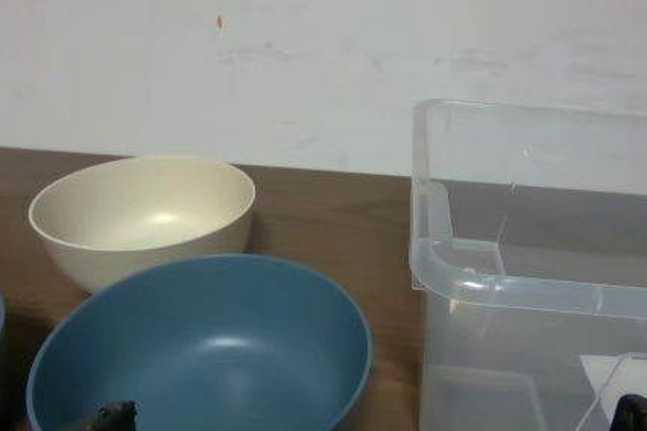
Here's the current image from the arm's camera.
Input: Based on the photo, which is farther from the gripper's fingertips: the blue bowl at (x=225, y=339) or the white bowl at (x=137, y=213)?
1) the blue bowl 2) the white bowl
Output: 2) the white bowl
Input: what side of the gripper is the container at (x=629, y=248) on, horizontally speaking, in this image?
1) right 2) left
Output: 1) right
Input: is the blue bowl at (x=225, y=339) down or up from the container at (x=629, y=248) in the photo? choose one
1) down 2) up
Output: 1) down
